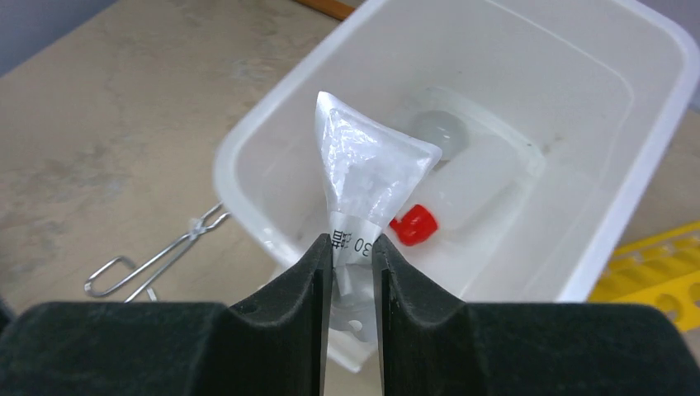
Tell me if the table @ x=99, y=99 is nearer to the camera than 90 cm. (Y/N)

Y

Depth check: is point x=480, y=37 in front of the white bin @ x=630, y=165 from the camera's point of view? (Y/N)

N

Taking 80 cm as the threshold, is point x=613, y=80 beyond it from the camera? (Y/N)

N

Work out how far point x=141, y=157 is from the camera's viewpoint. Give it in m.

0.417

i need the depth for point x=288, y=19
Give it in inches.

19.6

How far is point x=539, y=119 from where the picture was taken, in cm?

40.5

